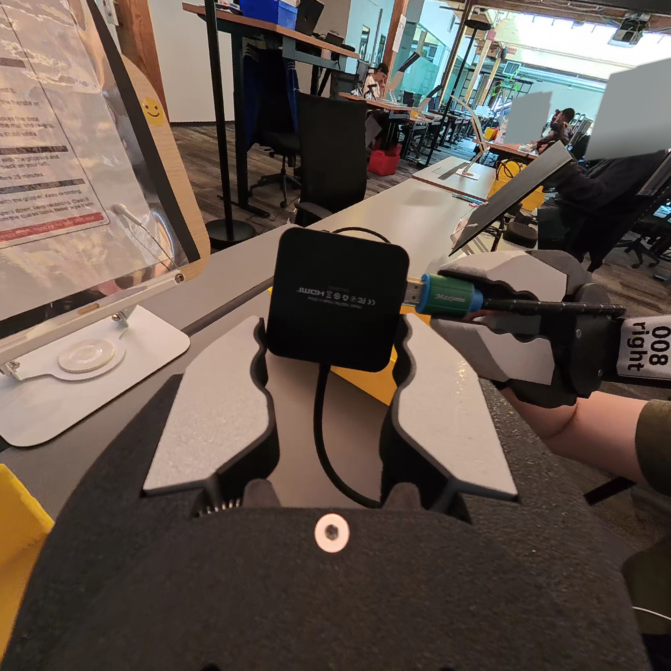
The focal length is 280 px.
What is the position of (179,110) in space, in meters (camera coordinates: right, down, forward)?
(-2.333, -3.365, 4.219)

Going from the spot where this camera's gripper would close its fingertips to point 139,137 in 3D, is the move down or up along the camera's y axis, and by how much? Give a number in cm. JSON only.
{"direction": "up", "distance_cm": 20.7}

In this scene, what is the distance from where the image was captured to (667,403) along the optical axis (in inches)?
13.07

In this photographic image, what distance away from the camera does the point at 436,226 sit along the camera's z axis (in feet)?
3.942

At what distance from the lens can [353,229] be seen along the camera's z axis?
0.977 metres

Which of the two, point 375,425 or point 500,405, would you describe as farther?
point 375,425

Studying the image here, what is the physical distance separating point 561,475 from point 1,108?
412 millimetres

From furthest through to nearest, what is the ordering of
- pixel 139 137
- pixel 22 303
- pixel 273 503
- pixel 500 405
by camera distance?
pixel 139 137, pixel 22 303, pixel 500 405, pixel 273 503

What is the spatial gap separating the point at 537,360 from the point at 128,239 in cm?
39.6

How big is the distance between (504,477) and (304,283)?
0.101 meters

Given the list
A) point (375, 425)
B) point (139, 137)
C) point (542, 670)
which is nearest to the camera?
point (542, 670)

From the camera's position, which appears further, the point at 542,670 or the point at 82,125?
the point at 82,125

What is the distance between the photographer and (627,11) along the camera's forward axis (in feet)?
13.969

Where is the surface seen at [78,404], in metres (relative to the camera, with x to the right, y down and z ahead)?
(-0.320, 0.086, 0.351)

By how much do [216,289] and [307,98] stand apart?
3.664 feet

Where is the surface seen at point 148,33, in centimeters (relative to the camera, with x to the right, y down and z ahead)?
(-135.3, -218.5, 203.9)

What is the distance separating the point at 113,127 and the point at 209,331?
0.287 metres

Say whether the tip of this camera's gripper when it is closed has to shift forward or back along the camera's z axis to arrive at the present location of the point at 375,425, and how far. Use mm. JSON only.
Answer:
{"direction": "forward", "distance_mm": 271}

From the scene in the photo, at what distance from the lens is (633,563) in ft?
1.105

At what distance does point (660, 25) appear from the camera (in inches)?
164.74

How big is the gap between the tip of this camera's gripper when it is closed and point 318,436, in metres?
0.069

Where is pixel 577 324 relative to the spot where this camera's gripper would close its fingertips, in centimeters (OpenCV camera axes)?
(15.0, 0.2, 2.9)

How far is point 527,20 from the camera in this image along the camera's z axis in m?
4.720

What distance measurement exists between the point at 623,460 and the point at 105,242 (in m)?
0.639

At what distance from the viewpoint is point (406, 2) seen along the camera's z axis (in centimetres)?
449.4

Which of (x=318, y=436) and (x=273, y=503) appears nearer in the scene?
(x=273, y=503)

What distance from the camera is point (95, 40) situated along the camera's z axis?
0.258m
